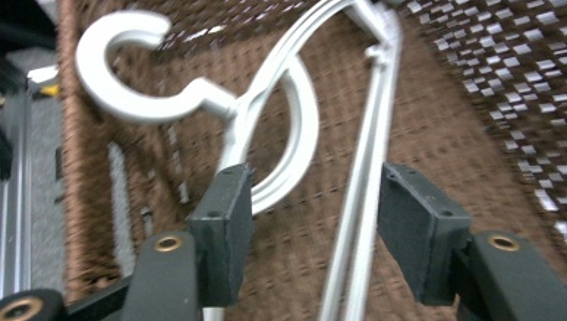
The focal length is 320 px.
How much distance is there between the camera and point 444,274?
0.075 meters

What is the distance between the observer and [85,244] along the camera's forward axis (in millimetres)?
123

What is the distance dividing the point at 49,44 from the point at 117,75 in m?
1.065

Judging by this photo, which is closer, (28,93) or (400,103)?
(400,103)

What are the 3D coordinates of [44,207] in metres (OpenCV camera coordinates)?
(-0.667, 0.131, 0.897)

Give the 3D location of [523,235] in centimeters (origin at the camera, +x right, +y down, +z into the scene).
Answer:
(16.3, 5.1, 20.8)

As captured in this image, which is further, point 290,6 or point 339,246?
point 290,6

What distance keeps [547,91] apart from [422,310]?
15.6 cm

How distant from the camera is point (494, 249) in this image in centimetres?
6.3

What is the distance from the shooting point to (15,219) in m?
0.886

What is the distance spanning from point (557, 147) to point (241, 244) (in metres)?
0.217

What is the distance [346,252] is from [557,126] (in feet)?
0.504

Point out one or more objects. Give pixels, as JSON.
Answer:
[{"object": "hanger", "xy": [306, 117]}]

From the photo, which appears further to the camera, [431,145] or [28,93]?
[28,93]

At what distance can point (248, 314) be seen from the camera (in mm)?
201

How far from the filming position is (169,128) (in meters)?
0.263

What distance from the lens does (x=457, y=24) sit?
0.250 m

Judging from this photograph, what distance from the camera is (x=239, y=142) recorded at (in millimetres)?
180
